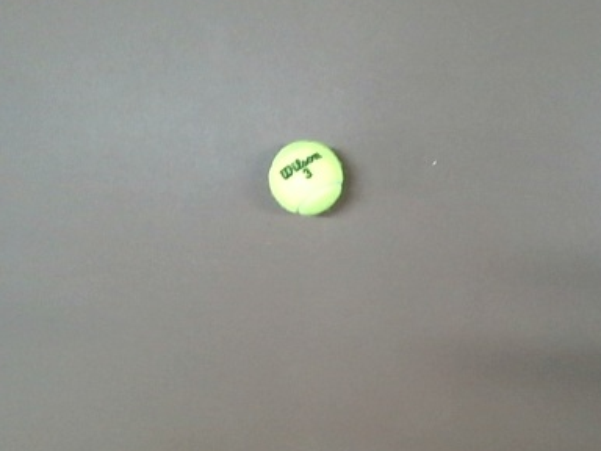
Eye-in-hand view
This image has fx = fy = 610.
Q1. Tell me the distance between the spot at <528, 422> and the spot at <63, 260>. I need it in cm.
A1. approximately 51 cm

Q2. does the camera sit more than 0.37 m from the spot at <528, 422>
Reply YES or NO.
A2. YES

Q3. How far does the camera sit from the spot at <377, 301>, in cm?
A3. approximately 61 cm

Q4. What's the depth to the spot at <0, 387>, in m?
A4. approximately 0.68 m

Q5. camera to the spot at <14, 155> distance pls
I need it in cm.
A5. approximately 66 cm

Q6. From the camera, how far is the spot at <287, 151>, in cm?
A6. approximately 57 cm

